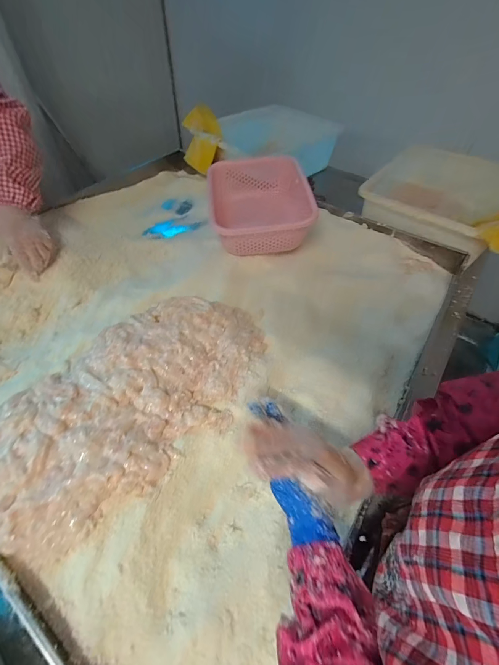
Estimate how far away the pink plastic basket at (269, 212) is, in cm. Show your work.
Opposite edges: (210, 208), (318, 208)
Real span ≈ 29.2 cm
Span in pixels = 318 - 210 = 108 px
Focal length ≈ 290 px
Distance = focal length × real span / span in pixels = 290 × 29.2 / 108 = 78.4 cm
